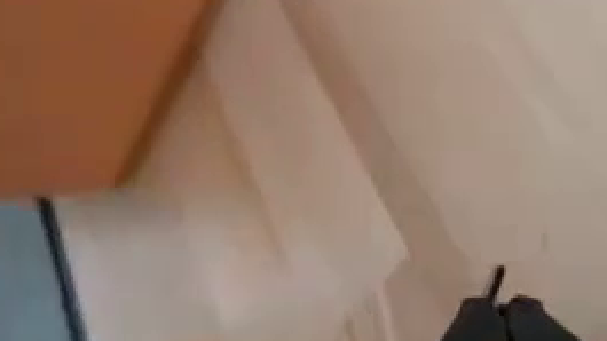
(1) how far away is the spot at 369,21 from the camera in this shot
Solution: 226 millimeters
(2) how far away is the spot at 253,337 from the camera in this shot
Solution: 259 millimeters
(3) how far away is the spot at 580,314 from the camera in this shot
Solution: 157 millimeters
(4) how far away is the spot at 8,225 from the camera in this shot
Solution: 3115 millimeters
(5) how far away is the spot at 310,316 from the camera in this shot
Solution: 236 millimeters
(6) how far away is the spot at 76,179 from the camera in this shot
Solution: 323 millimeters
